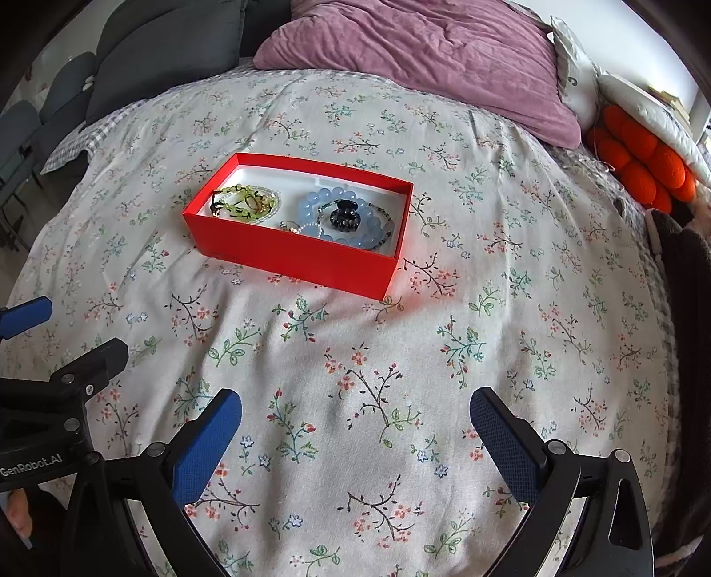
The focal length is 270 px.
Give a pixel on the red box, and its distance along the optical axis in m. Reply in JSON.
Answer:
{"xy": [293, 253], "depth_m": 0.197}

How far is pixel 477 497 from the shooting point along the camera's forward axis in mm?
151

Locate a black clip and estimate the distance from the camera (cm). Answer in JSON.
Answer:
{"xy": [345, 216], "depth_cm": 21.1}

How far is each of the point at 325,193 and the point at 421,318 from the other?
0.13m

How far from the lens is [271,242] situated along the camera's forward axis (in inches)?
7.52

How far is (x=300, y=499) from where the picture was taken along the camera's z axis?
14.6 centimetres

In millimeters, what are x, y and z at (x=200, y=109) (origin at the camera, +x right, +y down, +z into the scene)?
(-275, -359, 325)

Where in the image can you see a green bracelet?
(242, 202)

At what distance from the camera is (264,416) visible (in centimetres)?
17.8

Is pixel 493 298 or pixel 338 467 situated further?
pixel 493 298

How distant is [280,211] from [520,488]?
0.773 ft

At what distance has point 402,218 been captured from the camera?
0.698 ft

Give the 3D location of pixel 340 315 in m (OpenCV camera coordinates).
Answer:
(-0.012, 0.002, 0.212)

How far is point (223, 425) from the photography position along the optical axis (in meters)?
0.08

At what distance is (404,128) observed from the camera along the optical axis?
1.057 ft

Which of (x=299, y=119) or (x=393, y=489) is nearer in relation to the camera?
(x=393, y=489)

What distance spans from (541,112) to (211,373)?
0.76 meters

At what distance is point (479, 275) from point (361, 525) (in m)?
0.23

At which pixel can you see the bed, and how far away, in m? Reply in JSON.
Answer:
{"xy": [400, 355], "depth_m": 0.200}

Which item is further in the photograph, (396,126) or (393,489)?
(396,126)

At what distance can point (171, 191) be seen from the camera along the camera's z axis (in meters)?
0.26
